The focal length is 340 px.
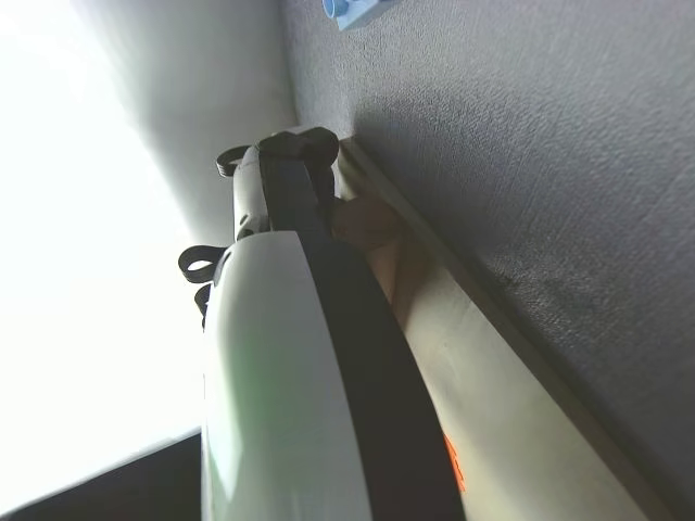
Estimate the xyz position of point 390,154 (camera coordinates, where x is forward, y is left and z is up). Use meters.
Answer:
(0.141, -0.012, 0.056)

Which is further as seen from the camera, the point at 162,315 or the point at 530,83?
the point at 162,315

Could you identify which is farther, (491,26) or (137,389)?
(137,389)

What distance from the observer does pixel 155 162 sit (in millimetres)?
232

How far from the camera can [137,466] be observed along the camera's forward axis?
0.504 metres

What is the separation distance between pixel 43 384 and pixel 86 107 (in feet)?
0.980

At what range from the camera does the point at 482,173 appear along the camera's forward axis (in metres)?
0.097

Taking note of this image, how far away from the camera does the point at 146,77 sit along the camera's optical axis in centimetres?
19.6

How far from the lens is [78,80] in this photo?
18.6 centimetres

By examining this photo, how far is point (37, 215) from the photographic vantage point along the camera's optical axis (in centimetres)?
22.8

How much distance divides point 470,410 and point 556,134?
118 millimetres

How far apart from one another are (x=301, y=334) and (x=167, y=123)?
22.6 cm

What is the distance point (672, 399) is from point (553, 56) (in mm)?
76

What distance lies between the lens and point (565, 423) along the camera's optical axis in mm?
97

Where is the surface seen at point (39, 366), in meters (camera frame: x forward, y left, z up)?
(0.320, 0.313, -0.075)

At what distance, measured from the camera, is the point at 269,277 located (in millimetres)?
68

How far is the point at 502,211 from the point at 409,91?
2.06 inches

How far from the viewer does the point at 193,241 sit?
0.289 m

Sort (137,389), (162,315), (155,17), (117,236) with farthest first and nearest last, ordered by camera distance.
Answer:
(137,389), (162,315), (117,236), (155,17)

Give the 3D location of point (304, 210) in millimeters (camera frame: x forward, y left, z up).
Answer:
(102, 17, 24)

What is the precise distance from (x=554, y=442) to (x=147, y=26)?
27.3 cm

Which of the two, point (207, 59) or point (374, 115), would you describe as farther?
point (207, 59)

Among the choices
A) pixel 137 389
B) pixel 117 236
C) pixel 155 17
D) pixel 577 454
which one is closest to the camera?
pixel 577 454
